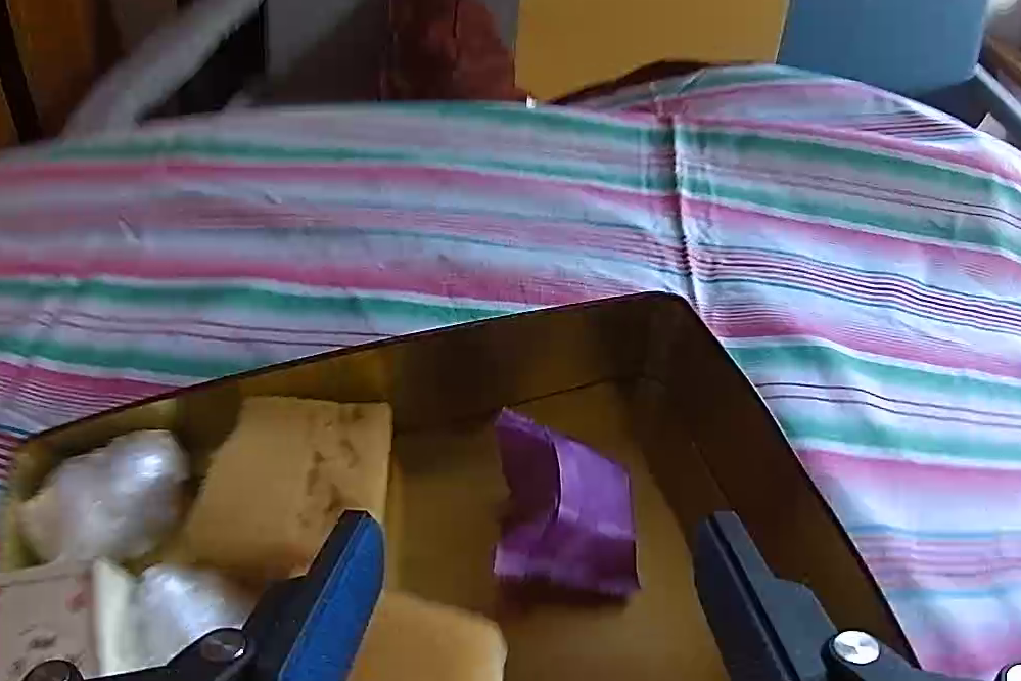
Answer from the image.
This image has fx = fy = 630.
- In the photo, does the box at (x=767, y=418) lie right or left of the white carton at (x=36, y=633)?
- right
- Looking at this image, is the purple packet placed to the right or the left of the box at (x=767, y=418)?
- left
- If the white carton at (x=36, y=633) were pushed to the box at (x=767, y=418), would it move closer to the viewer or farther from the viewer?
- farther
